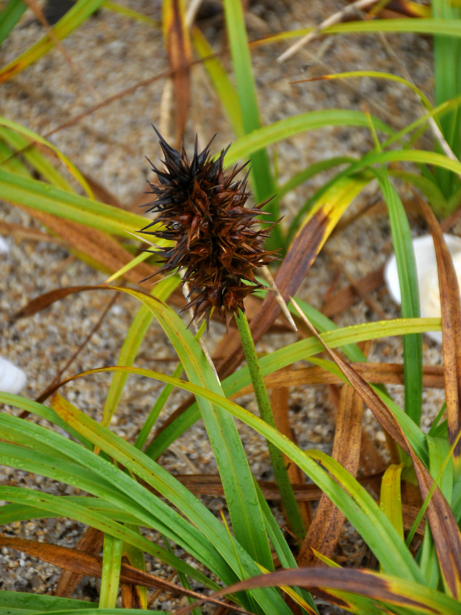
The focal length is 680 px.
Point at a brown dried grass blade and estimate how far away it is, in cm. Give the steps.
Pixel: (362, 368)
Edges: (231, 398), (443, 372)
Size in pixels = sqrt((443 - 231)**2 + (398 - 372)**2) = 214 px
True size ~ 7.0 cm
Depth = focal length * true size / size in pixels = 680 * 7.0 / 214 = 22.2 cm
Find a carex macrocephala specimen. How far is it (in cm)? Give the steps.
Pixel: (207, 230)
Edges: (153, 126), (227, 326)
Size in pixels = sqrt((227 - 153)**2 + (326 - 126)**2) = 213 px
True size ~ 4.8 cm
Depth = focal length * true size / size in pixels = 680 * 4.8 / 213 = 15.3 cm
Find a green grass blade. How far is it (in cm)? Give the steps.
Pixel: (308, 463)
Edges: (0, 395), (421, 577)
Size in pixels = sqrt((421 - 0)**2 + (577 - 395)**2) = 459 px
True size ~ 11.9 cm
Depth = focal length * true size / size in pixels = 680 * 11.9 / 459 = 17.6 cm
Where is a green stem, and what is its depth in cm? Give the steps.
Pixel: (270, 421)
Edges: (239, 310), (300, 537)
Size in pixels = sqrt((300 - 239)**2 + (537 - 310)**2) = 235 px
True size ~ 6.8 cm
Depth = focal length * true size / size in pixels = 680 * 6.8 / 235 = 19.7 cm
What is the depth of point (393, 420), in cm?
19.6
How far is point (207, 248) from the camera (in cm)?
15.4
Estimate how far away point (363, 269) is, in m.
0.30
